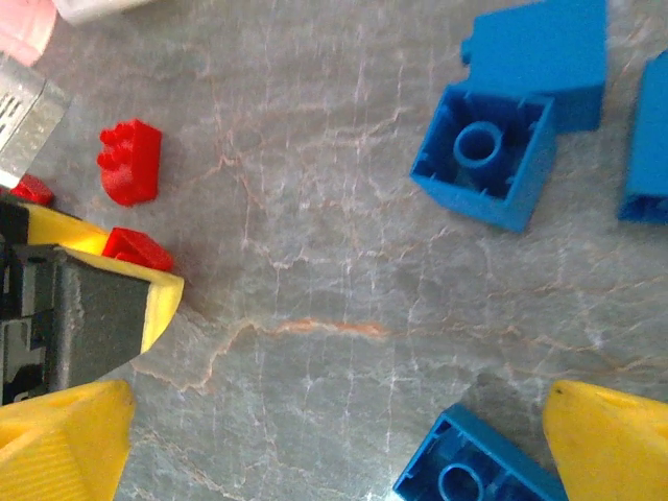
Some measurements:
1. To crop this photo so the blue lego at pixel (645, 192) is cut out but the red lego at pixel (128, 161) stays in, which side should be trimmed: right or left?
right
2. A robot reported the blue lego at pixel (645, 192) as the more distant object compared with the red lego at pixel (128, 161). Was that report accurate?
no
3. If the arm drove the camera straight at either of the red lego at pixel (128, 161) or the blue lego at pixel (645, 192) at the same speed, which would leave less time to stop before impact?
the blue lego
4. Which side of the frame should the arm head for if it wants to touch the red lego at pixel (128, 161): right or left?
left
